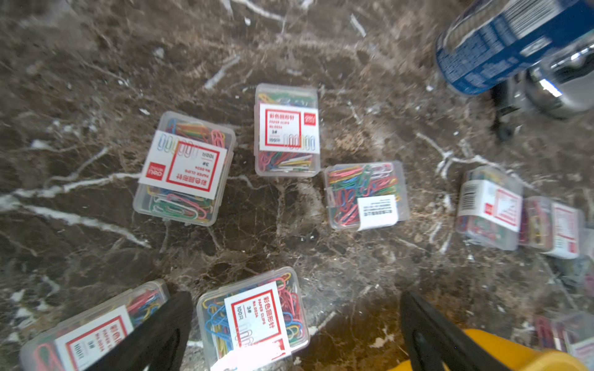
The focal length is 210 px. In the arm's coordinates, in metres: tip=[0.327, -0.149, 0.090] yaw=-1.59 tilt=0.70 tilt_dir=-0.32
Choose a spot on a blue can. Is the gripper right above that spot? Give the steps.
Blue can: at (501, 48)
Going straight down, the gripper lands at: (275, 275)
Gap right in the image ≈ 0.201 m
Gap up in the image ≈ 0.183 m
Image right, in the arm's axes = (cos(yaw), sin(yaw)) = (cos(-1.59), sin(-1.59)) = (-0.019, -1.000)
Image up, in the arm's axes = (-sin(yaw), cos(yaw)) = (1.000, -0.019)
Move = gap right × image right + gap up × image up = 0.201 × (-0.019, -1.000) + 0.183 × (1.000, -0.019) = (0.179, -0.204) m
Target = tip + move = (0.327, -0.149) + (0.179, -0.204) = (0.506, -0.353) m
Distance to move = √(0.179² + (-0.204)²) = 0.271 m
Lined up (within 0.02 m)? 0.271 ≥ 0.02, so no
